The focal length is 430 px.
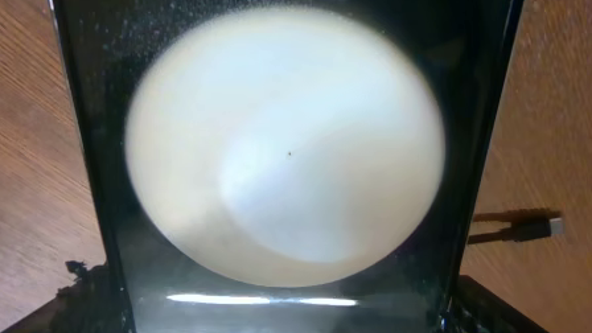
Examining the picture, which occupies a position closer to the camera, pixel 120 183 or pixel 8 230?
pixel 120 183

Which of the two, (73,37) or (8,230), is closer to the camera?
(73,37)

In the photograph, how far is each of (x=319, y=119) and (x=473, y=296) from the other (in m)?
0.049

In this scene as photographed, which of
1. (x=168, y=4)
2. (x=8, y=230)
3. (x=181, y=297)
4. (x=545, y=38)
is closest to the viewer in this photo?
(x=168, y=4)

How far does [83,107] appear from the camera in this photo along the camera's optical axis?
71 mm

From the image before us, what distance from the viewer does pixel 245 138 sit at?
7.2 centimetres

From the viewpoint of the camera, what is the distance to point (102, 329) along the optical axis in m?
0.083

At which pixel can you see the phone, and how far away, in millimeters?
(284, 157), 73 millimeters

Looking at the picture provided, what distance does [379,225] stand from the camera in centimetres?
8.0

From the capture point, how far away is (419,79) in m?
0.068

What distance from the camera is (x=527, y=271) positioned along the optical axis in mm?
263

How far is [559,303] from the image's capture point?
0.289m

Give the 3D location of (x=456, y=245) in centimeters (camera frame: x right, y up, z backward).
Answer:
(3.1, -1.5, -8.4)

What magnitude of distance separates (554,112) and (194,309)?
0.562ft

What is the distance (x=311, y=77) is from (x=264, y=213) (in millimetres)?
26

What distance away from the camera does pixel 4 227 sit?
0.220 m

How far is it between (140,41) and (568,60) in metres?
0.169

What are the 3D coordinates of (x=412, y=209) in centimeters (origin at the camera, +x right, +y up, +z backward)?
(2.1, -0.8, -7.9)
